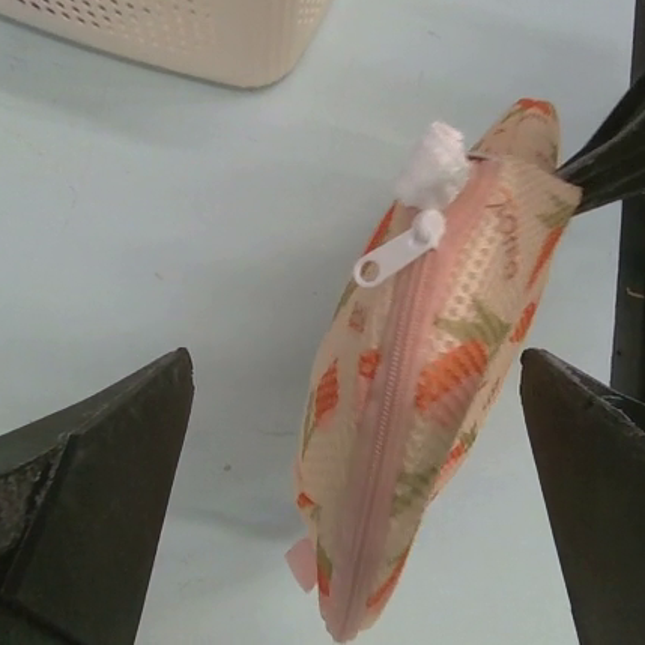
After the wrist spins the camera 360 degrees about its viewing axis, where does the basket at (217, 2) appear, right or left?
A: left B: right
A
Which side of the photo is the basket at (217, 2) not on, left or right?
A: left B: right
B
